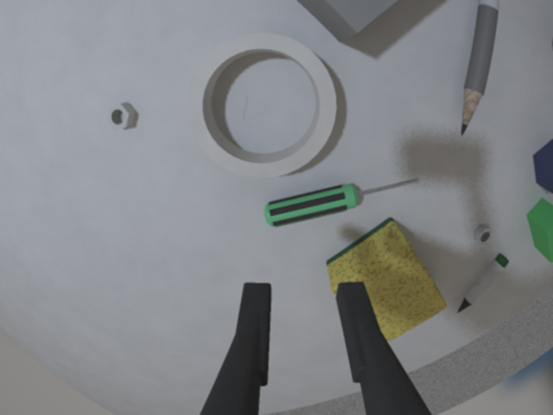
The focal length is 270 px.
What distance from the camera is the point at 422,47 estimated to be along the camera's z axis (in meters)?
0.162

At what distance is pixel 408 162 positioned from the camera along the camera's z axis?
0.205 m

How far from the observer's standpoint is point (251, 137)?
20.0cm

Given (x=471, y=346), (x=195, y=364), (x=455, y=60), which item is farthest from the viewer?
(x=471, y=346)

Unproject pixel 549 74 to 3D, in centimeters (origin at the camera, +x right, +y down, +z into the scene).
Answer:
(27.0, -13.2, 15.2)

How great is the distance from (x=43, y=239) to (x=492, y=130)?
0.498m

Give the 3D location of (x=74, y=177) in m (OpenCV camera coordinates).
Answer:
(-0.195, -0.029, 0.216)

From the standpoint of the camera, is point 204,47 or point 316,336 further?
point 316,336

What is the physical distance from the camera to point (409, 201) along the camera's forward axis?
0.221 meters

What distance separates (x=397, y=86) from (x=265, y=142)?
0.109 m

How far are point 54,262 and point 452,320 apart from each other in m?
0.536

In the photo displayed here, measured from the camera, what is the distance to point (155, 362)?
0.359m

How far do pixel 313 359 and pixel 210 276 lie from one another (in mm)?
193

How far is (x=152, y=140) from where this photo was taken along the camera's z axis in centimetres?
20.1

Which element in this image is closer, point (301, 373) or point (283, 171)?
point (283, 171)

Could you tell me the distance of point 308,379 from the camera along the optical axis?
36.4 cm

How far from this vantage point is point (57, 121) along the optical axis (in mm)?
189
